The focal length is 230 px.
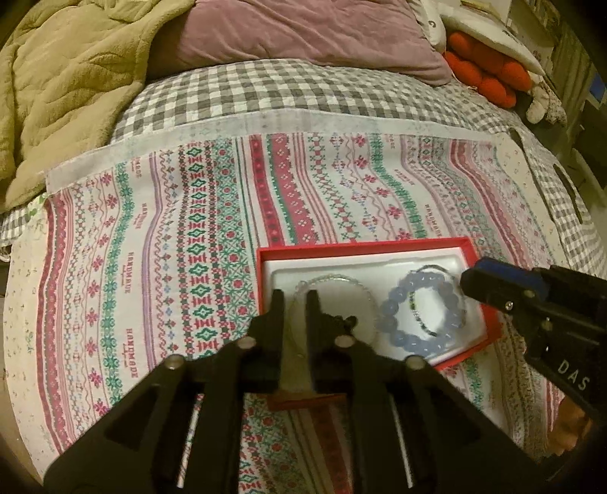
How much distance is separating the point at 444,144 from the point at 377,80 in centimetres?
18.0

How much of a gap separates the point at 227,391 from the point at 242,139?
241 millimetres

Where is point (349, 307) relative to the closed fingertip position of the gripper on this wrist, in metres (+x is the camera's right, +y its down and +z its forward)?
(0.036, 0.009, 0.013)

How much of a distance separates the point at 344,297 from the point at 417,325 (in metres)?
0.058

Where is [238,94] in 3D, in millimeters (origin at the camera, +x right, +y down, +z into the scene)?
(-73, -190, 259)

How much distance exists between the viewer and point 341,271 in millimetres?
154

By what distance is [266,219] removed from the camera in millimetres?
211

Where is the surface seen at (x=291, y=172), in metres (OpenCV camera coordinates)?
(-0.002, -0.076, 0.259)

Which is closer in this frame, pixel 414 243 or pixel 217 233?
pixel 414 243

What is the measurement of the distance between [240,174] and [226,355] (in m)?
0.208

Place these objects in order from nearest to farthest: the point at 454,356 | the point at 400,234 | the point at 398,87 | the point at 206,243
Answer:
the point at 454,356, the point at 206,243, the point at 400,234, the point at 398,87

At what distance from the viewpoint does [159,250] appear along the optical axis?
0.592 feet

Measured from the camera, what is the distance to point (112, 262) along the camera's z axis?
0.564ft

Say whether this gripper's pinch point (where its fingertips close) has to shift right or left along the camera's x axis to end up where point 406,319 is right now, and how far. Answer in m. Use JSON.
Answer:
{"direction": "right", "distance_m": 0.077}

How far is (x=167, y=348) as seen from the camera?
0.143 metres

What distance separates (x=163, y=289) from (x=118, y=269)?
0.183ft

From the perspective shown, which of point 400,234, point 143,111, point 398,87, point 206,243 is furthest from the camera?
point 398,87

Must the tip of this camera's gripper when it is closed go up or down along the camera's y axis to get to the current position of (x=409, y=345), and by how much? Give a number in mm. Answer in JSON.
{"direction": "down", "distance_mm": 36}

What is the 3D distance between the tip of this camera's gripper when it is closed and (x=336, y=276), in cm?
3.8

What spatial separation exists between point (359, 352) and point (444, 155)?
1.173 feet

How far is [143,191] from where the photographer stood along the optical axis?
218 millimetres

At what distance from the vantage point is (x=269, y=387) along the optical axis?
6.6cm

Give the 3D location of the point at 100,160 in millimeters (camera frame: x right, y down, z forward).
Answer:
(-228, -93, 193)

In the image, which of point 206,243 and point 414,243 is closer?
point 414,243

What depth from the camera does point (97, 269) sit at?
169 mm

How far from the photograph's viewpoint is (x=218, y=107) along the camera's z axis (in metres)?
0.246

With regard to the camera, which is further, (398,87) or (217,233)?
(398,87)
